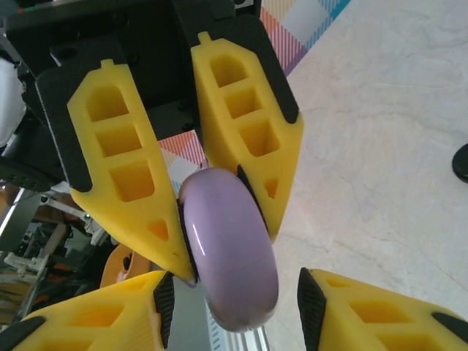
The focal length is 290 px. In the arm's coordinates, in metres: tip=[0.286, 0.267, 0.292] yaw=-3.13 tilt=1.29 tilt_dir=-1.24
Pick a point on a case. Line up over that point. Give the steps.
Case: at (229, 267)
Spot straight below the gripper: (235, 284)
Gap right in the image ≈ 0.021 m, after correcting for the viewing angle (in raw pixels, the point is left of the landing spot)
Gap up in the image ≈ -0.006 m, after correcting for the viewing angle (in raw pixels, the point is above the landing spot)
Image right, in the arm's axes = (cos(yaw), sin(yaw)) = (cos(-3.13), sin(-3.13)) = (-1.000, -0.012)
Image up, in the arm's axes = (-sin(yaw), cos(yaw)) = (0.012, -1.000)
Move = gap right * image right + gap up * image up = 0.021 * (-1.000, -0.012) + (-0.006) * (0.012, -1.000) = (-0.021, 0.006) m
Goal = tip + move = (0.286, 0.267) + (-0.021, 0.006) = (0.265, 0.273) m
Length of the move = sqrt((-0.021)^2 + 0.006^2) = 0.022 m
Already lined up (within 0.02 m)? 0.022 >= 0.02, so no
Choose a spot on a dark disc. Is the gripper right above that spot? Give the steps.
Dark disc: at (462, 162)
Spot straight below the gripper: (235, 284)
Gap right in the image ≈ 0.066 m
Gap up in the image ≈ 0.167 m
Image right, in the arm's axes = (cos(yaw), sin(yaw)) = (cos(-3.13), sin(-3.13)) = (-1.000, -0.012)
Image up, in the arm's axes = (-sin(yaw), cos(yaw)) = (0.012, -1.000)
Move = gap right * image right + gap up * image up = 0.066 * (-1.000, -0.012) + 0.167 * (0.012, -1.000) = (-0.064, -0.168) m
Goal = tip + move = (0.286, 0.267) + (-0.064, -0.168) = (0.222, 0.099) m
Length of the move = sqrt((-0.064)^2 + (-0.168)^2) = 0.180 m
Lined up (within 0.02 m)? 0.180 >= 0.02, so no
